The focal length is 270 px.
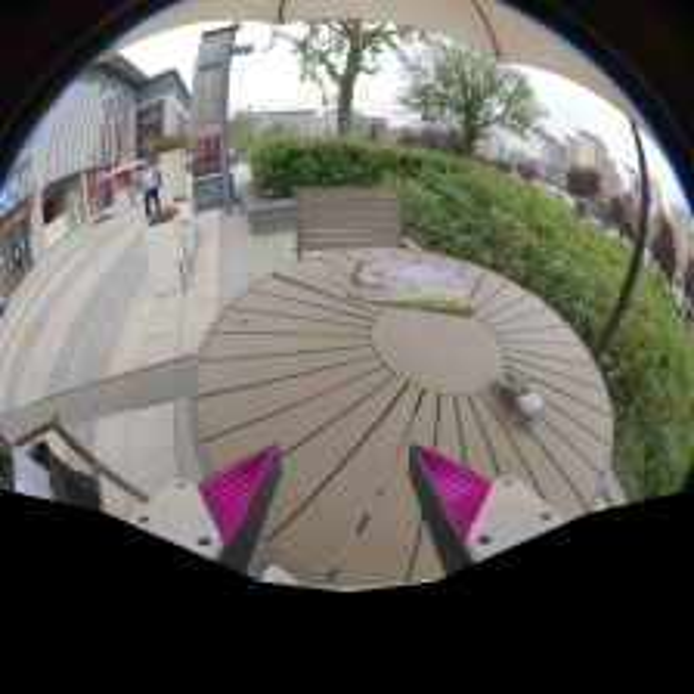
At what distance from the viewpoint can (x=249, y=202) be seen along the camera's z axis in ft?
10.275

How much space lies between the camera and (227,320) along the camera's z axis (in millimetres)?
484

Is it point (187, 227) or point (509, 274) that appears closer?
point (509, 274)

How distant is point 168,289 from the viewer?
6.604 feet

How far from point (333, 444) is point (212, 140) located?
5.155m

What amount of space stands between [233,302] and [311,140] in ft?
11.048

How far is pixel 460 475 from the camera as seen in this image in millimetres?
110

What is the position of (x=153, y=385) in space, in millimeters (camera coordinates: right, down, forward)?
(-1150, 235, 1290)

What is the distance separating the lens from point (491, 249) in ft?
6.262

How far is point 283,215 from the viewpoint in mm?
3088

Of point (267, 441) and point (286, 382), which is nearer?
point (267, 441)

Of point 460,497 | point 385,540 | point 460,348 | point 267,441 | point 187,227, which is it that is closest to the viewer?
point 460,497

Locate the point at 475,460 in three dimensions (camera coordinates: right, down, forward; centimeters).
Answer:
(16.5, 14.6, 29.9)

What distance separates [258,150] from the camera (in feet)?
8.855

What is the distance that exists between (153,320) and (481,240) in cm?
279.9

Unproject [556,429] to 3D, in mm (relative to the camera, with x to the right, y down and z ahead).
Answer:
(337, 134, 322)

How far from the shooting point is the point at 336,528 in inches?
9.31

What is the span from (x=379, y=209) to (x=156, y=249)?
188.9 cm

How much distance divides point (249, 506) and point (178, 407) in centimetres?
143.3

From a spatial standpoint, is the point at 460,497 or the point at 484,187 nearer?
the point at 460,497

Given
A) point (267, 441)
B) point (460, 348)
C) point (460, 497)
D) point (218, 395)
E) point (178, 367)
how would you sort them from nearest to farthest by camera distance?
point (460, 497), point (267, 441), point (218, 395), point (460, 348), point (178, 367)

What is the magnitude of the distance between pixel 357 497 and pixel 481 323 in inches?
16.82

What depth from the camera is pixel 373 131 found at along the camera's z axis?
4012 millimetres
